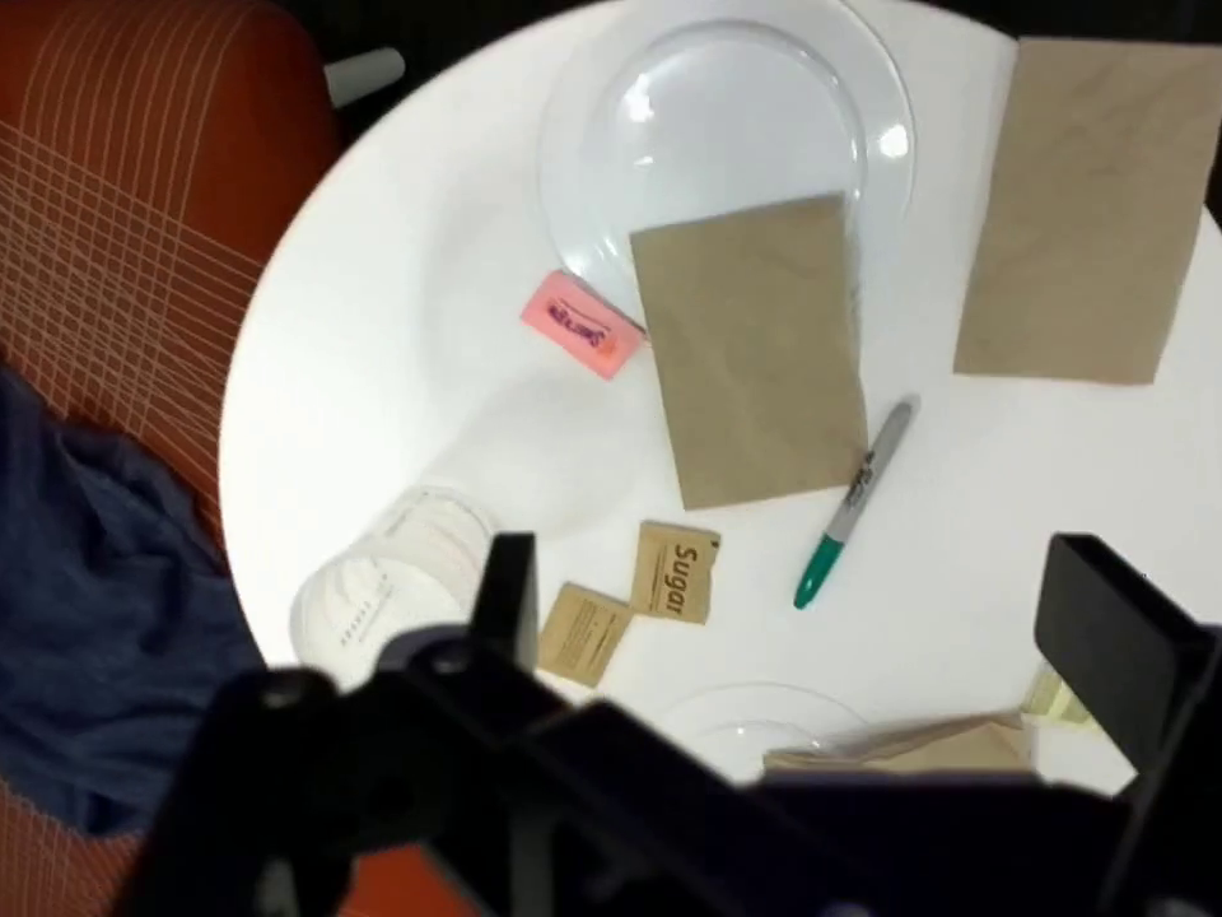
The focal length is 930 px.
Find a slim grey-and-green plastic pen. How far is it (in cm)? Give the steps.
Location: (857, 501)
Endpoints: (797, 608), (908, 401)
Apparent size = √((908 - 797)² + (608 - 401)²) = 235 px
Real size ≈ 13.6 cm
Depth = focal length · real size / apparent size = 930 · 13.6 / 235 = 53.8 cm
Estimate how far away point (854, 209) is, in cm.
46.9
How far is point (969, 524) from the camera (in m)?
0.531
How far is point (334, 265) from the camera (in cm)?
50.2
